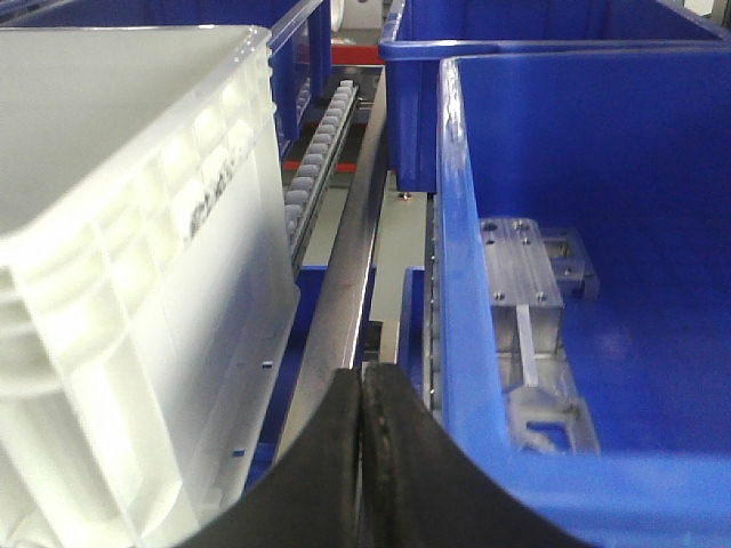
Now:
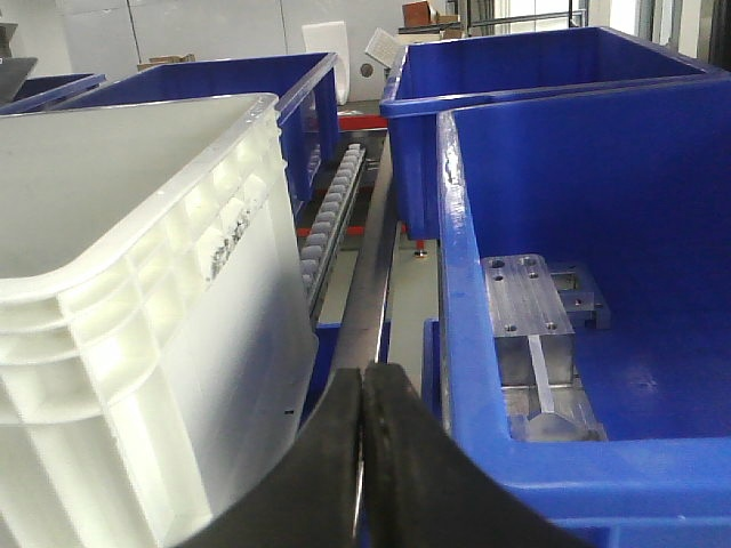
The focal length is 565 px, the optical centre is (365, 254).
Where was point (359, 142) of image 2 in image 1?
[351, 78]
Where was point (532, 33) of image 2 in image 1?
out of view
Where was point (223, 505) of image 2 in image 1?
[194, 467]
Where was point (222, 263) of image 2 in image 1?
[201, 221]
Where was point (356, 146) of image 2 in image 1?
[349, 83]
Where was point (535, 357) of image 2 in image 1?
[521, 328]
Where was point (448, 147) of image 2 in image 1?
[450, 101]
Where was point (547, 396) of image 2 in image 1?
[531, 368]
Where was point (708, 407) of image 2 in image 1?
[689, 386]
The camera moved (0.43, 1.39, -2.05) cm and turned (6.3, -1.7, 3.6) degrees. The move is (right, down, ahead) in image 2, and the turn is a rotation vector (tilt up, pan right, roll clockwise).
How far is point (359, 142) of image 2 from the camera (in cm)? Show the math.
Same point in image 1: (351, 78)
Lens distortion: small
With the camera's turn undone = (351, 78) rotated by (-6.3, 1.7, -3.6) degrees = (359, 145)
Shift in y = 145 - 142 = 3 px, too small to triangulate
Estimated depth ≈ 109.6 cm
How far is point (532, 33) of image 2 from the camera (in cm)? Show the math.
Same point in image 1: out of view, so can't triangulate
Estimated depth ≈ 97.5 cm
